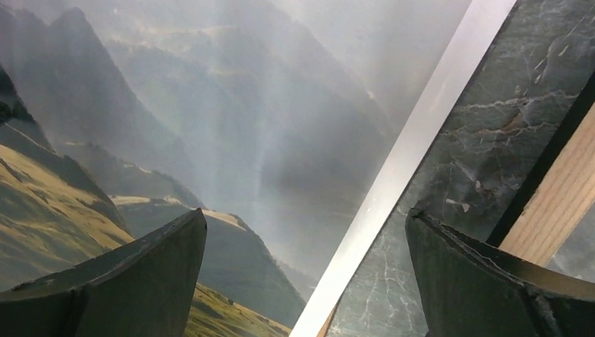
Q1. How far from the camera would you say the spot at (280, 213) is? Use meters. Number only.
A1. 0.179

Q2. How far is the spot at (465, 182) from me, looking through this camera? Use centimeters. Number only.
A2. 13.7

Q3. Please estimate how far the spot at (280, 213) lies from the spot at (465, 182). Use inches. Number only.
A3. 3.4

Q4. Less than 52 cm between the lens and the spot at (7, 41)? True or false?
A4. True.

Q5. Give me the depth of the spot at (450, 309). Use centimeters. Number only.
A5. 10.3

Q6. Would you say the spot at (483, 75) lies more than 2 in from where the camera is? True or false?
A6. True.

